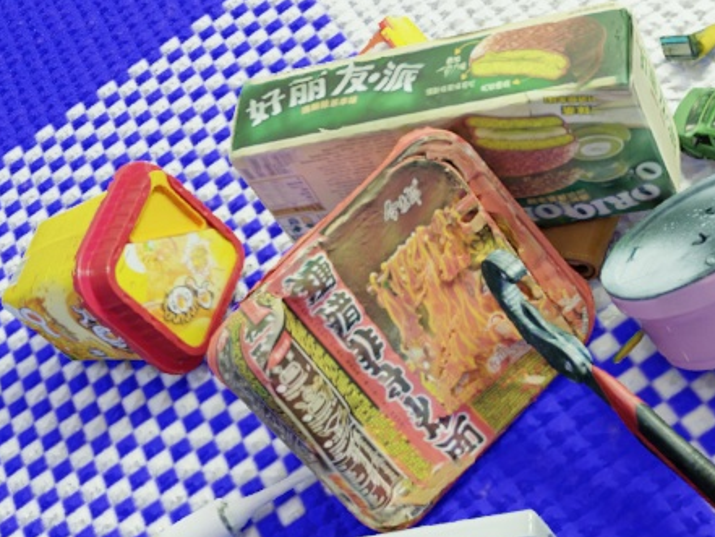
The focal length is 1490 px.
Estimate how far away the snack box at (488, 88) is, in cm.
85.9
